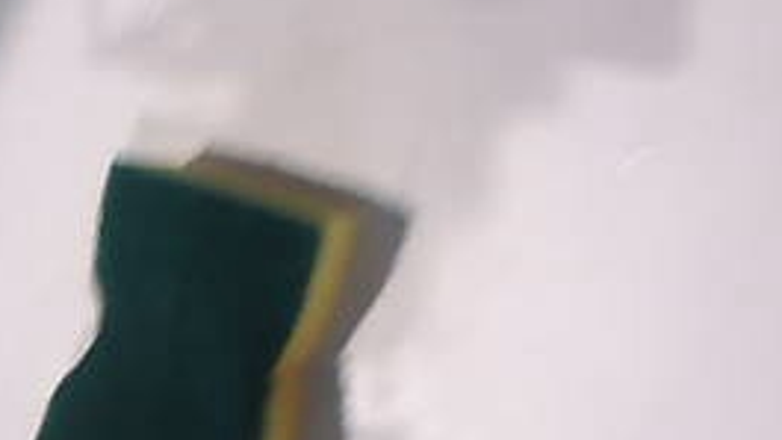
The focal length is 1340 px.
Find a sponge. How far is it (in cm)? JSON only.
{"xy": [199, 379], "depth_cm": 35.0}
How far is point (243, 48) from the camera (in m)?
0.401
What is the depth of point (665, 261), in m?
0.336
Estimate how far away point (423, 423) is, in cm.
35.7
